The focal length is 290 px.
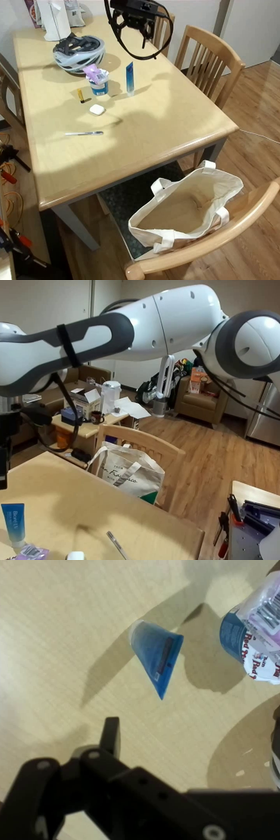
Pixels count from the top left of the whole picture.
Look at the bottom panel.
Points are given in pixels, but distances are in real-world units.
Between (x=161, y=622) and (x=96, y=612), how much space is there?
81mm

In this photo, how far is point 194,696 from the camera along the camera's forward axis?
406 millimetres

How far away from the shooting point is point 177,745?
0.434 metres

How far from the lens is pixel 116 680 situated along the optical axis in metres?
0.375

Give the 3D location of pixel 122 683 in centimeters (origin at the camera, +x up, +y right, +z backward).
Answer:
(2.2, -2.3, -37.8)

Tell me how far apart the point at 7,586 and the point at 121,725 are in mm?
217

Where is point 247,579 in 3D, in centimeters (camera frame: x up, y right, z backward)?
(15.1, 13.5, -35.4)

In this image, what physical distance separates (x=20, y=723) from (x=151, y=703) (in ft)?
0.572

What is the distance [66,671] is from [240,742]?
290 millimetres

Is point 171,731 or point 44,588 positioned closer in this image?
point 44,588

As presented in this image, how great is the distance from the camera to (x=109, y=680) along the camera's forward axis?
374 mm

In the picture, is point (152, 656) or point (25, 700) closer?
point (152, 656)

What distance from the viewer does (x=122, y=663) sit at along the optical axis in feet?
1.208

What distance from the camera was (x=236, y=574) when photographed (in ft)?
1.147

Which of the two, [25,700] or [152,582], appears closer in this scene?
[152,582]

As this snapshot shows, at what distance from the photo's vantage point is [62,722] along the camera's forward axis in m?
0.385

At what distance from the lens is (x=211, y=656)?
387 mm
